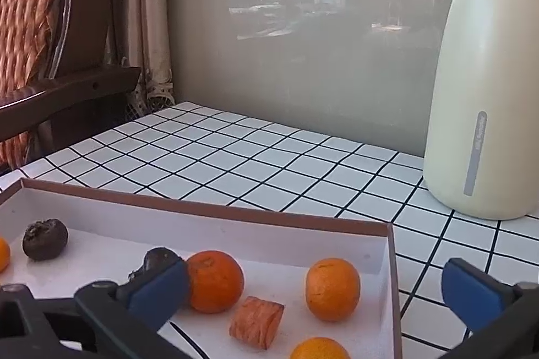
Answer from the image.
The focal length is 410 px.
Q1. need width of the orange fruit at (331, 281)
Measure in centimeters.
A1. about 3.4 centimeters

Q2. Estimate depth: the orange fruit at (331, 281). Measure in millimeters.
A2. about 239 millimeters

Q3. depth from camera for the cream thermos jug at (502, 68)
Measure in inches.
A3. about 12.4 inches

